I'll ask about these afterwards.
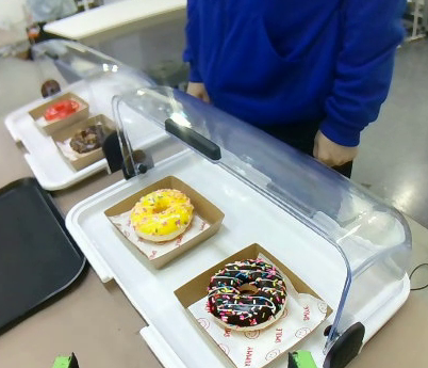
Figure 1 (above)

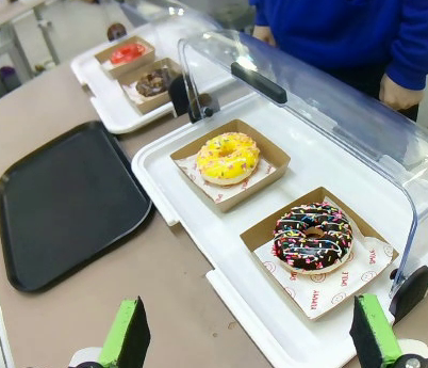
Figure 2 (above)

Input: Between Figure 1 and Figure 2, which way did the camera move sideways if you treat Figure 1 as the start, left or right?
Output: left
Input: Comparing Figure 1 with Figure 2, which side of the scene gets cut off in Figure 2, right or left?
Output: right
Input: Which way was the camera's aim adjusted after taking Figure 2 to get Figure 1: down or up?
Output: up
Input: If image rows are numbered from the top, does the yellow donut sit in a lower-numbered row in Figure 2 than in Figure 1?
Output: yes
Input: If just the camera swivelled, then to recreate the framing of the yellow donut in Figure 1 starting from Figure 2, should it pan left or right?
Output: right
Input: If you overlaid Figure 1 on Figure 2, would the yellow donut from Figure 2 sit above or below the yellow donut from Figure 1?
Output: above
